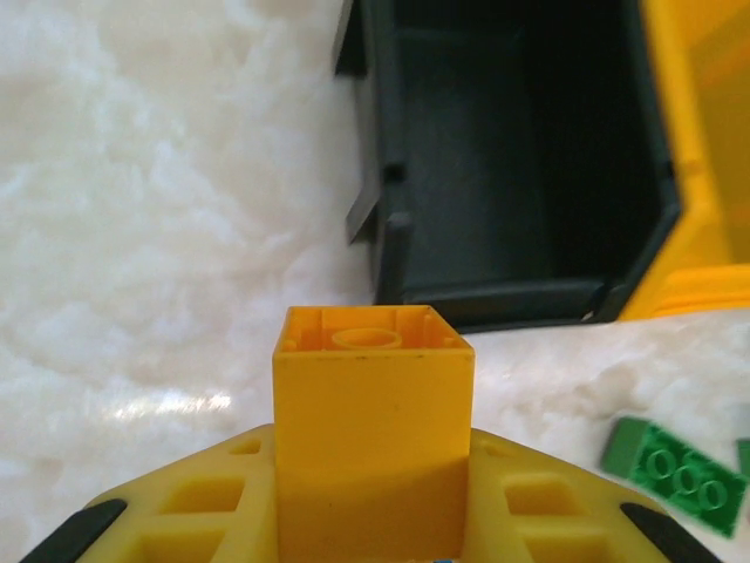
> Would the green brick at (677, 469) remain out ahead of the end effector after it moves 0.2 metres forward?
no
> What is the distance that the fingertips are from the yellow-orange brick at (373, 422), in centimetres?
2.5 centimetres
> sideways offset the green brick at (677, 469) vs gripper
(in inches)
right: 6.0 inches
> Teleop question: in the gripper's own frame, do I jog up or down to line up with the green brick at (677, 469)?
down
